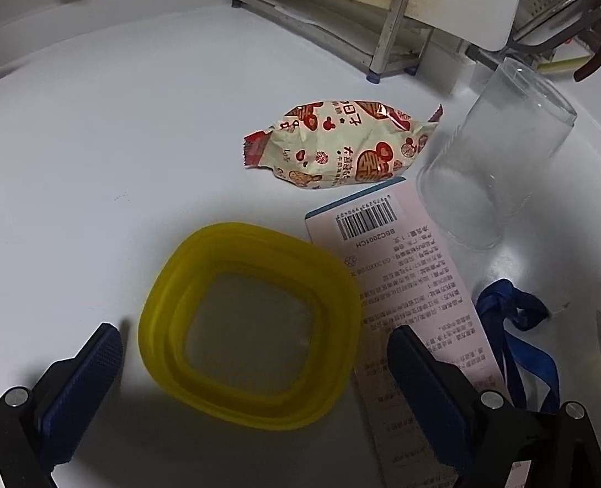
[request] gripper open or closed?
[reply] Open, fingers apart.
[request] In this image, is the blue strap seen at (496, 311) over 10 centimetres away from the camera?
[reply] Yes.
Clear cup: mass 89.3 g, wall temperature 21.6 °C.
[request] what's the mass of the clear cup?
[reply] The clear cup's mass is 89.3 g.
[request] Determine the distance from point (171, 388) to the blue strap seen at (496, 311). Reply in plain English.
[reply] The real-world distance between point (171, 388) and the blue strap seen at (496, 311) is approximately 14.0 centimetres.
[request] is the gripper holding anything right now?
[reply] No, it doesn't appear to be holding anything.
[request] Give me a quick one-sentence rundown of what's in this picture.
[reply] A white surface with a yellow square container, a pink barcoded slip, a wrapped snack, a clear cup and a blue ribbon, with gripper fingers at the bottom and a metal-legged rack in the background.
